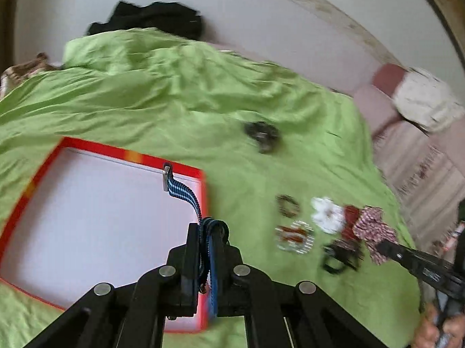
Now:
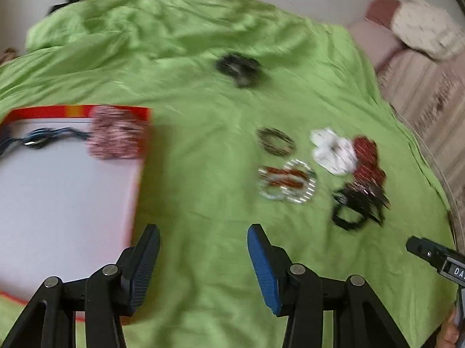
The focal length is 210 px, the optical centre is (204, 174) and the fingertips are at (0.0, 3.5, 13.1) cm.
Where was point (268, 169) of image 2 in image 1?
[282, 228]
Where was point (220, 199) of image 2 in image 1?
[250, 249]
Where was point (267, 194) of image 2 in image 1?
[280, 246]
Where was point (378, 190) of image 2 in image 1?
[357, 245]
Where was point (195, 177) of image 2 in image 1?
[234, 231]
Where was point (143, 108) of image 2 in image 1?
[196, 170]
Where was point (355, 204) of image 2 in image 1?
[339, 256]
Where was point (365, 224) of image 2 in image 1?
[345, 270]
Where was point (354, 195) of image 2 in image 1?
[338, 249]
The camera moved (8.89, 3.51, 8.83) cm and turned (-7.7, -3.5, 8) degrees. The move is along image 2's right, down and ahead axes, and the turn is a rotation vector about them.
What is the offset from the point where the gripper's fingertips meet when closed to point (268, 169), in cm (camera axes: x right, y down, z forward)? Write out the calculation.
Same point in image 1: (282, 228)
Lens distortion: too large to triangulate
Depth ≈ 27.1 cm
Right of the camera ≈ 8.5 cm
Down from the camera ≈ -0.7 cm
From the fingertips = (right, down, depth) − fingertips = (8.5, -0.7, 27.1) − (0.0, 3.5, 13.1) = (8.5, -4.2, 14.0) cm
Would closing now pinch that exact spot? no
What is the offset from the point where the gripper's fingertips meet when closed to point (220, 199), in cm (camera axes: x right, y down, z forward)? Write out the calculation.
Same point in image 1: (250, 249)
Lens distortion: too large to triangulate
Depth ≈ 23.0 cm
Right of the camera = (x − centre x) × depth ÷ focal length = (220 − 204) × 23.0 ÷ 210 = 1.8 cm
Down from the camera = (y − centre y) × depth ÷ focal length = (199 − 174) × 23.0 ÷ 210 = 2.7 cm
From the fingertips = (right, down, depth) − fingertips = (1.8, 2.7, 23.0) − (0.0, 3.5, 13.1) = (1.8, -0.8, 9.9) cm
Would closing now pinch that exact spot? no
